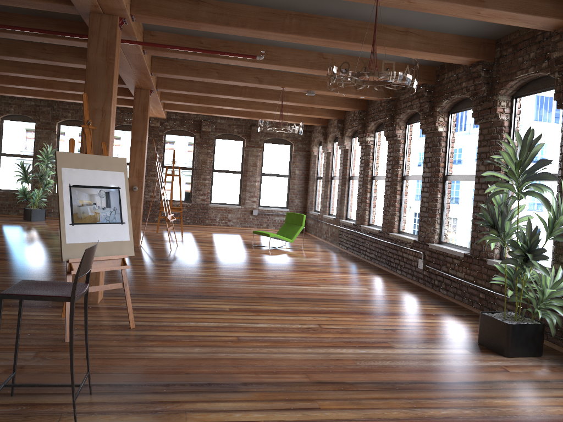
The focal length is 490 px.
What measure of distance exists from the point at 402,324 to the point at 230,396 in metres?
2.65

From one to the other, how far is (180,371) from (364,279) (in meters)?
4.72

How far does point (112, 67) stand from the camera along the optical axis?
518cm

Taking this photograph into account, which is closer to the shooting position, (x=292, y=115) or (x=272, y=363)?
(x=272, y=363)

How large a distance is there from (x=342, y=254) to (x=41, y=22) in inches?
280

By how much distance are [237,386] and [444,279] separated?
14.4 feet

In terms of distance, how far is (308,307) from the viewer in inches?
225

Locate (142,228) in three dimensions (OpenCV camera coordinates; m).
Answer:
(-3.69, 1.06, 12.96)

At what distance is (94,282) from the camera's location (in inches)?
204

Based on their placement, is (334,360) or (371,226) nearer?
(334,360)

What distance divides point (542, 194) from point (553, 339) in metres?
1.62

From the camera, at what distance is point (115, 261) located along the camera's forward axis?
4449mm

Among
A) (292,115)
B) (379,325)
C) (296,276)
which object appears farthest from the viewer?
(292,115)

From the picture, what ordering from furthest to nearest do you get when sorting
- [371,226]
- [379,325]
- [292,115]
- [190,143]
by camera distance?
[190,143] → [292,115] → [371,226] → [379,325]

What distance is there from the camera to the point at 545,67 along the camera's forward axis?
5136 millimetres

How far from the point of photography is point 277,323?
4.96m

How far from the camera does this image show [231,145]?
14.8 metres

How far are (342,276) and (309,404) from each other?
15.8ft

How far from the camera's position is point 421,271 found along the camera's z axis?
7540mm

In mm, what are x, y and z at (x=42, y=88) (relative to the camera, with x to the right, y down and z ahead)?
(-5190, -2164, 10557)

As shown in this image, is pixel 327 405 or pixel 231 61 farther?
pixel 231 61

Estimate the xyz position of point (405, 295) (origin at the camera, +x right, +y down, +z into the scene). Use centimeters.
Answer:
(173, 149, 679)

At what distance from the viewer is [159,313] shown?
502cm
